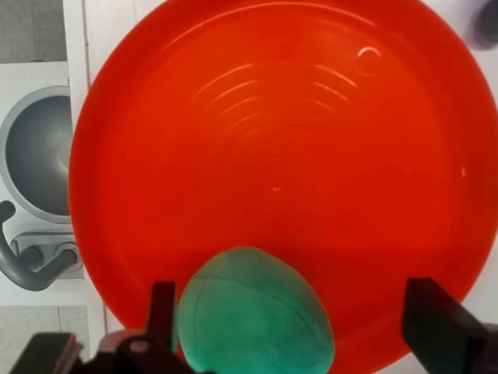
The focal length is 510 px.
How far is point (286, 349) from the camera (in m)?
0.18
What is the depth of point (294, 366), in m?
0.19
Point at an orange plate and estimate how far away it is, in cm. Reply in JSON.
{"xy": [289, 131], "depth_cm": 22.7}
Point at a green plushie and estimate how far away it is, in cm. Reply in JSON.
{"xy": [251, 315], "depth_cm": 18.5}
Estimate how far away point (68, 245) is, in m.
0.62
